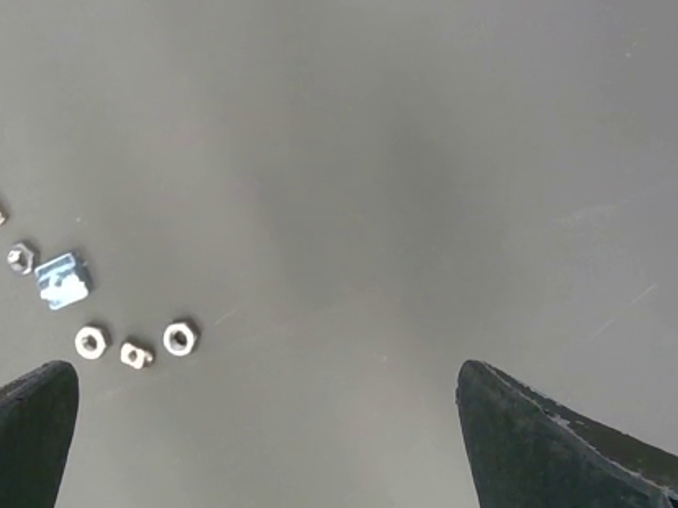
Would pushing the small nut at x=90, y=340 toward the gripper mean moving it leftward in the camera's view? no
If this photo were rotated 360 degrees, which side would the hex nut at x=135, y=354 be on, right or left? left
